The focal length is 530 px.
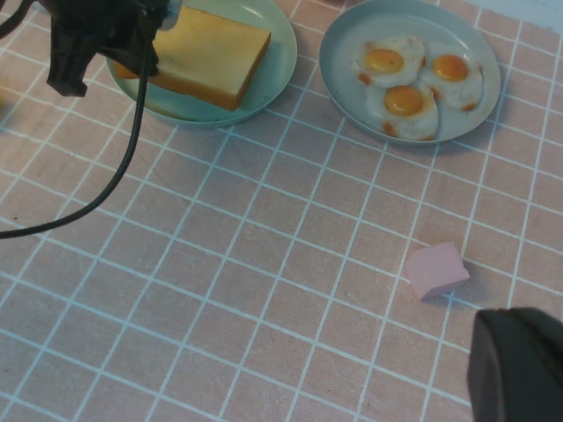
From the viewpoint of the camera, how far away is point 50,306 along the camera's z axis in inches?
16.77

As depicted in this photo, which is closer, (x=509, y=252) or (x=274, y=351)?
(x=274, y=351)

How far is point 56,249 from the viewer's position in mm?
448

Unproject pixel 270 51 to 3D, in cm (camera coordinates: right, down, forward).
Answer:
(-1.2, -16.6, 55.8)

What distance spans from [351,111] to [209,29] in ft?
0.516

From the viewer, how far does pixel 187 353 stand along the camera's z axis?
0.416 metres

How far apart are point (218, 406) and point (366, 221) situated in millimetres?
201

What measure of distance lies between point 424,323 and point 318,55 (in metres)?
0.280

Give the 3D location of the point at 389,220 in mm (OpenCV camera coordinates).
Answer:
(98, 9, 480)

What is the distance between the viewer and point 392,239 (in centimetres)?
47.2

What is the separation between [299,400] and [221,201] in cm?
18.4

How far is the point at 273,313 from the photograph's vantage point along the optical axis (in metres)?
0.434

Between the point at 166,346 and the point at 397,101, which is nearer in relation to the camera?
the point at 166,346

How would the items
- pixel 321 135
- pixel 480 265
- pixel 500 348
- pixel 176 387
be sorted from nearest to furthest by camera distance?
1. pixel 500 348
2. pixel 176 387
3. pixel 480 265
4. pixel 321 135

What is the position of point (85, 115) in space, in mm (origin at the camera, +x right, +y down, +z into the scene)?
(-185, -90, 511)

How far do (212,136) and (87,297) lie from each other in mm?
183

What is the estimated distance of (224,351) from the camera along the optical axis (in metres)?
0.418

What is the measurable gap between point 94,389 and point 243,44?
325mm

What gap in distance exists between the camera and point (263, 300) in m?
0.438

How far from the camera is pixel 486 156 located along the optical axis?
520mm

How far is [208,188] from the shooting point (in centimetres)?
48.3

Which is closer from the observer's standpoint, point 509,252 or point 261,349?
point 261,349

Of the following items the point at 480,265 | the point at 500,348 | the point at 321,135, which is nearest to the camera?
the point at 500,348
